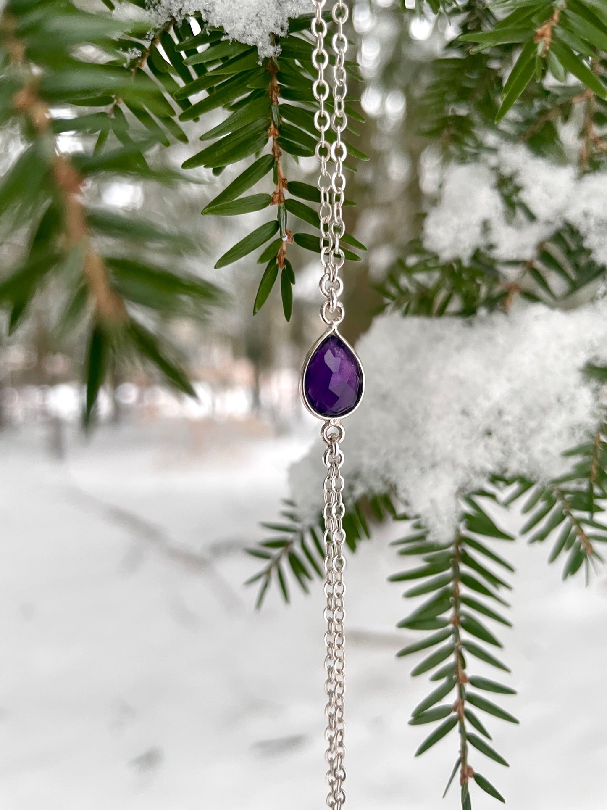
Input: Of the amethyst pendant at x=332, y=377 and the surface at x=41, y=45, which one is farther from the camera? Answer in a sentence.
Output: The amethyst pendant at x=332, y=377 is further away.
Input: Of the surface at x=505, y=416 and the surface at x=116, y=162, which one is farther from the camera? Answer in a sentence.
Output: The surface at x=505, y=416 is further away.
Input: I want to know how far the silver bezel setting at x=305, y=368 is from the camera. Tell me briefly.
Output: 12.0 centimetres, roughly.
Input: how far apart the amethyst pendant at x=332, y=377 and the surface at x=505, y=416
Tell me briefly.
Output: Estimated: 3.1 centimetres.
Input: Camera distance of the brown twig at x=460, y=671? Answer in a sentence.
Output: Its depth is about 11.8 centimetres.
